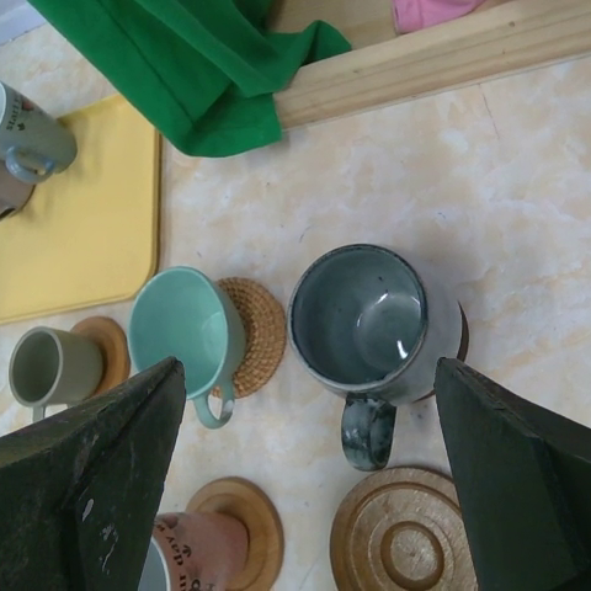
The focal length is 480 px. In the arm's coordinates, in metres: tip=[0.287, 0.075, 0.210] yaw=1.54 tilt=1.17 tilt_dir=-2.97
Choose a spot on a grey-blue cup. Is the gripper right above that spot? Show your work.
Grey-blue cup: pixel (366, 335)
Where the gripper would land: (407, 389)
Offset right in the picture ≈ -0.043 m
Offset up in the picture ≈ 0.043 m
Picture right, in the arm's axes = (cos(yaw), sin(yaw)) = (cos(1.54), sin(1.54)) = (0.031, 1.000)
Picture up, in the arm's axes = (-sin(yaw), cos(yaw)) = (-1.000, 0.031)
Move = offset right × picture right + offset up × picture up = -0.043 × (0.031, 1.000) + 0.043 × (-1.000, 0.031) = (-0.044, -0.042) m
Goal = tip + move = (0.287, 0.075) + (-0.044, -0.042) = (0.243, 0.033) m
Length of the move = √((-0.044)² + (-0.042)²) = 0.061 m
Lined up (within 0.02 m)? 0.061 ≥ 0.02, so no
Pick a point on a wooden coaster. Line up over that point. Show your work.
Wooden coaster: pixel (234, 498)
Where the gripper would land: (407, 389)
Offset right in the picture ≈ -0.154 m
Offset up in the picture ≈ -0.073 m
Picture right, in the arm's axes = (cos(yaw), sin(yaw)) = (cos(1.54), sin(1.54)) = (0.031, 1.000)
Picture up, in the arm's axes = (-sin(yaw), cos(yaw)) = (-1.000, 0.031)
Move = offset right × picture right + offset up × picture up = -0.154 × (0.031, 1.000) + (-0.073) × (-1.000, 0.031) = (0.068, -0.156) m
Goal = tip + move = (0.287, 0.075) + (0.068, -0.156) = (0.355, -0.081) m
Length of the move = √(0.068² + (-0.156)²) = 0.170 m
Lined up to begin with (within 0.02 m)? 0.170 ≥ 0.02, so no
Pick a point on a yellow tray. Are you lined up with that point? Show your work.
Yellow tray: pixel (79, 249)
Where the gripper would land: (407, 389)
Offset right in the picture ≈ -0.351 m
Offset up in the picture ≈ 0.151 m
Picture right, in the arm's axes = (cos(yaw), sin(yaw)) = (cos(1.54), sin(1.54)) = (0.031, 1.000)
Picture up, in the arm's axes = (-sin(yaw), cos(yaw)) = (-1.000, 0.031)
Move = offset right × picture right + offset up × picture up = -0.351 × (0.031, 1.000) + 0.151 × (-1.000, 0.031) = (-0.162, -0.346) m
Goal = tip + move = (0.287, 0.075) + (-0.162, -0.346) = (0.125, -0.271) m
Length of the move = √((-0.162)² + (-0.346)²) = 0.382 m
Lined up (within 0.02 m)? 0.382 ≥ 0.02, so no
